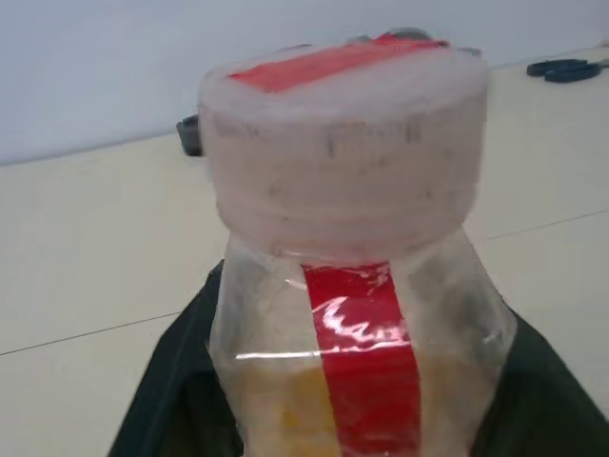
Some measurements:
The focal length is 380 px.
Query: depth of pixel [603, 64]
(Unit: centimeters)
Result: 51.8 cm
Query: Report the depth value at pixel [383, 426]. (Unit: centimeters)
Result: 6.0 cm
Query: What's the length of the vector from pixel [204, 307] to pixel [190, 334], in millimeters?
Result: 6 mm
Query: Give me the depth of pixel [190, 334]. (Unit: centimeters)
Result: 6.6 cm
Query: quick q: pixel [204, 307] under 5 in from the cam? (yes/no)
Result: yes
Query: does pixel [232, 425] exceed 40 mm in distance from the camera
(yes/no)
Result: yes
